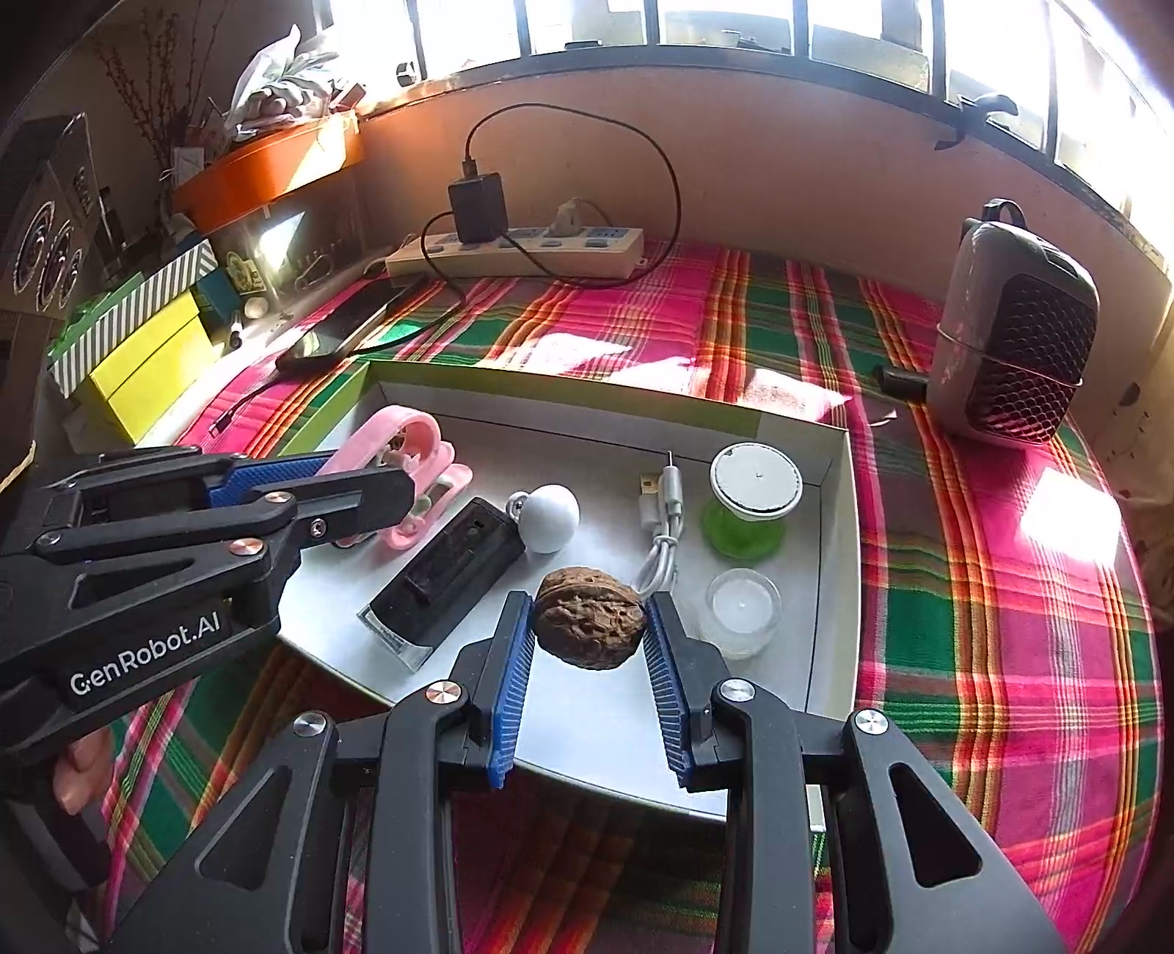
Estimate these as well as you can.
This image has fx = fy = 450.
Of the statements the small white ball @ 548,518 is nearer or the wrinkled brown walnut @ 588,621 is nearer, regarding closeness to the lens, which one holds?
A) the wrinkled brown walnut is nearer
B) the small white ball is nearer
A) the wrinkled brown walnut is nearer
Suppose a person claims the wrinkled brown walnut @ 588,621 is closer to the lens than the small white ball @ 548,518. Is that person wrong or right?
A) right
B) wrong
A) right
